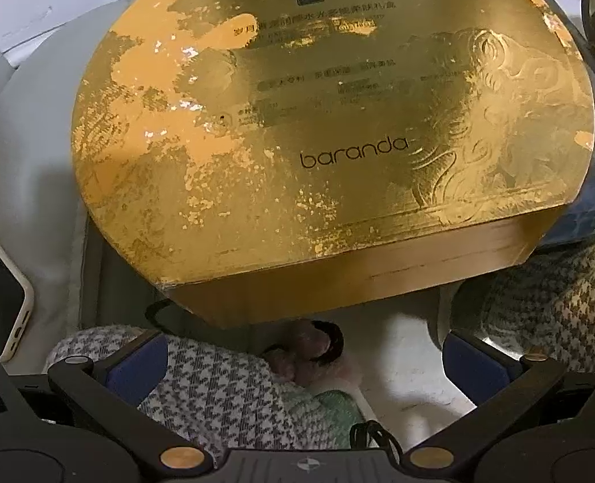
Looking through the camera, the gold box located at (333, 122) is about 221 millimetres away.
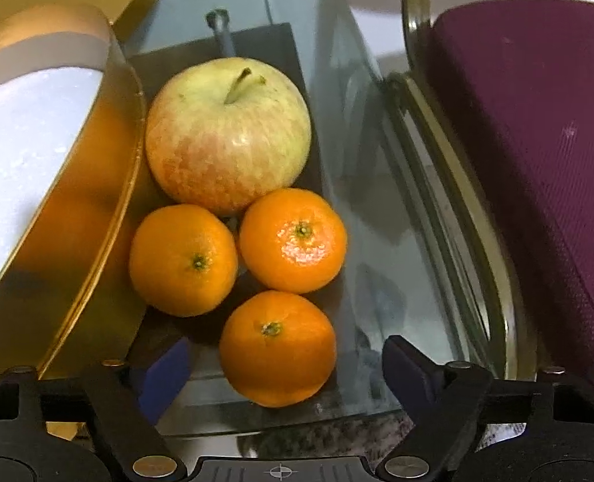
Looking through the camera, the apple located at (228, 135) is about 169 millimetres away.
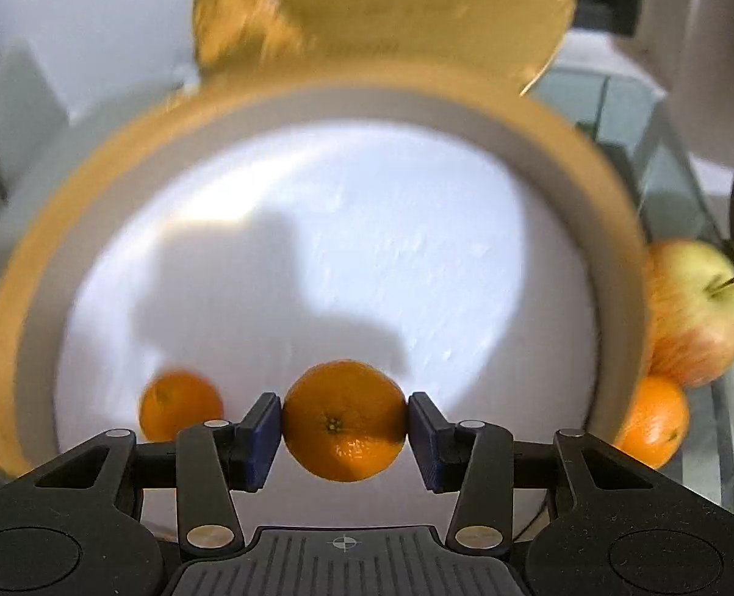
Looking through the camera, the gold-rimmed box located at (609, 258) is about 210 millimetres away.
